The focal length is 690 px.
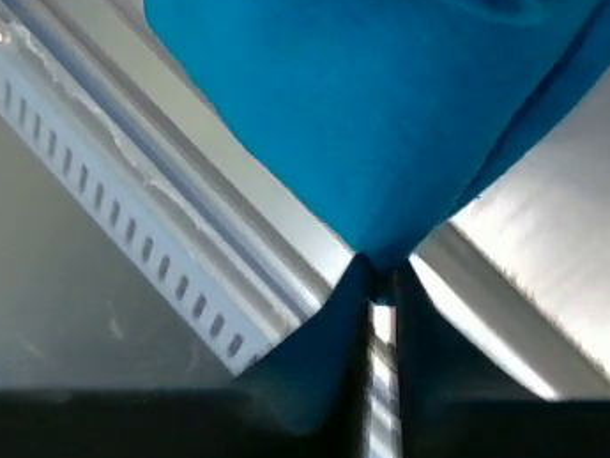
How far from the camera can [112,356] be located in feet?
1.311

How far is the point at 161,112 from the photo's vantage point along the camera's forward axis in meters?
0.268

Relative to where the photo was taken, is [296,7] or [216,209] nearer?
[296,7]

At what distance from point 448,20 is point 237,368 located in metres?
0.226

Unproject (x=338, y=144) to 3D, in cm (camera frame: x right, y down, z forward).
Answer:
(0.7, -1.7, 13.8)

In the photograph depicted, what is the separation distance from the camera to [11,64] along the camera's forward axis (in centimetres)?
31.4

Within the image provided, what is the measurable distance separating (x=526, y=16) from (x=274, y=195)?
0.499ft

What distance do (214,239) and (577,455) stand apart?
250 millimetres

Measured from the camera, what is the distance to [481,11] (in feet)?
0.335

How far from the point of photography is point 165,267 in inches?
12.46

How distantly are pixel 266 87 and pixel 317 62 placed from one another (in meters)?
0.019

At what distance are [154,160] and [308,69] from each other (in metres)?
0.155

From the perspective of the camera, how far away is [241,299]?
285mm

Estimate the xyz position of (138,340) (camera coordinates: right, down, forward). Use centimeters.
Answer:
(-8.3, 5.5, 36.7)

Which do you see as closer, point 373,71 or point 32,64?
point 373,71

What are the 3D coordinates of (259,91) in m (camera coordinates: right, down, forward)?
(-0.010, -0.030, 0.152)

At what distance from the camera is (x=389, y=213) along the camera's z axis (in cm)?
13.3

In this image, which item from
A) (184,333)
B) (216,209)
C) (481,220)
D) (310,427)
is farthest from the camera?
(184,333)

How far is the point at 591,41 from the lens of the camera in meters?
0.115

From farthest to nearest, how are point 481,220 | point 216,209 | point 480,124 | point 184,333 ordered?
1. point 184,333
2. point 216,209
3. point 481,220
4. point 480,124

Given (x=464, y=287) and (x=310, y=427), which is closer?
(x=310, y=427)

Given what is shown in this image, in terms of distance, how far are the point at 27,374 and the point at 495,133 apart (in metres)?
0.471

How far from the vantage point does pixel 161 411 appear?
3.5 centimetres
